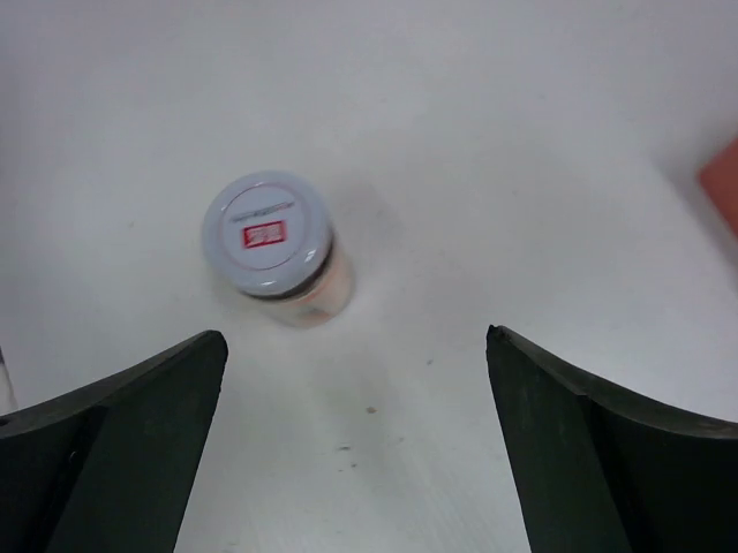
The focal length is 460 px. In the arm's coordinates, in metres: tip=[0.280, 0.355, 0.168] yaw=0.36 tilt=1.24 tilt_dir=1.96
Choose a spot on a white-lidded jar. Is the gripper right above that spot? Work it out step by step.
White-lidded jar: at (270, 239)
Where the gripper would land: (382, 392)
Gap right in the image ~ -0.046 m
Gap up in the image ~ 0.060 m
Image right, in the arm's axes = (cos(yaw), sin(yaw)) = (cos(0.36), sin(0.36)) = (0.936, 0.352)
Image up, in the arm's axes = (-sin(yaw), cos(yaw)) = (-0.352, 0.936)
Move = gap right * image right + gap up * image up = -0.046 * (0.936, 0.352) + 0.060 * (-0.352, 0.936) = (-0.064, 0.040) m
Goal = tip + move = (0.280, 0.355) + (-0.064, 0.040) = (0.216, 0.395) m
Length of the move = sqrt((-0.064)**2 + 0.040**2) = 0.075 m
Lined up (within 0.02 m)? 0.075 >= 0.02, so no
